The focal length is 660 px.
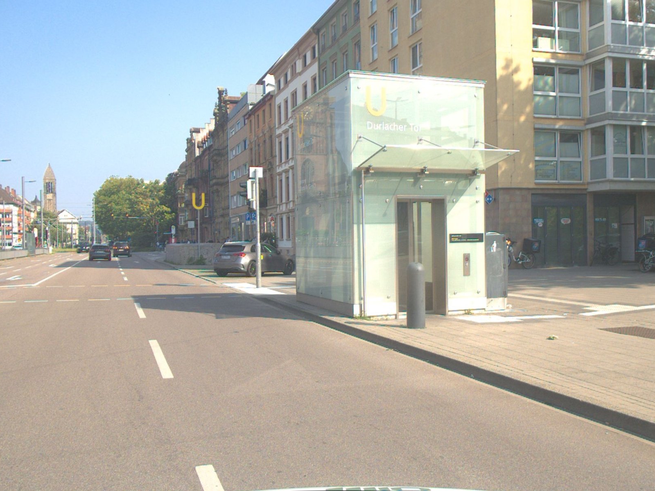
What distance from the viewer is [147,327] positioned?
39.9ft

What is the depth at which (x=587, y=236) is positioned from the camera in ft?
95.4

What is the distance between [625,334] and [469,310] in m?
2.95

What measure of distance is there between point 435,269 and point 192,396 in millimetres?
7004

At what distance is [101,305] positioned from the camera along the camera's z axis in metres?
16.4

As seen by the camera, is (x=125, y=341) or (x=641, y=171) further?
(x=641, y=171)

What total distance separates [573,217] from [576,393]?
2419cm

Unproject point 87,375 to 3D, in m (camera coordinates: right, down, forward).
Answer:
(-2.87, 1.49, 8.00)

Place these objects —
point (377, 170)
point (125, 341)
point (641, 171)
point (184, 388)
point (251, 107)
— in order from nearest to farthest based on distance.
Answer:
point (184, 388) < point (125, 341) < point (377, 170) < point (641, 171) < point (251, 107)

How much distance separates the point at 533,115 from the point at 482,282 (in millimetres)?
17411

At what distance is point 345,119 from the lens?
1204 centimetres

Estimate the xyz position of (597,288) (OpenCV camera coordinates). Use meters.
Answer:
(7.79, 1.19, 18.93)

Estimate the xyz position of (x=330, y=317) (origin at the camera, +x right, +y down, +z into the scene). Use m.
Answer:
(0.05, 1.31, 12.62)

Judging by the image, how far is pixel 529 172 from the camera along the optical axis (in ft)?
91.8

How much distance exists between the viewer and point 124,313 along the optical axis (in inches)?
577

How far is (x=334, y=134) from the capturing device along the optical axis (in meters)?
12.6

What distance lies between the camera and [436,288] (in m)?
12.8

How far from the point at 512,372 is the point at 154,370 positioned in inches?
171

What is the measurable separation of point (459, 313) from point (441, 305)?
36 centimetres

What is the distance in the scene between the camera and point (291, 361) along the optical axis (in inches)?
345

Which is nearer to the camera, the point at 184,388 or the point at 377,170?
the point at 184,388

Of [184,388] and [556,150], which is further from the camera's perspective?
[556,150]

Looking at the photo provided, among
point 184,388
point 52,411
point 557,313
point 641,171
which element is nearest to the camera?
point 52,411
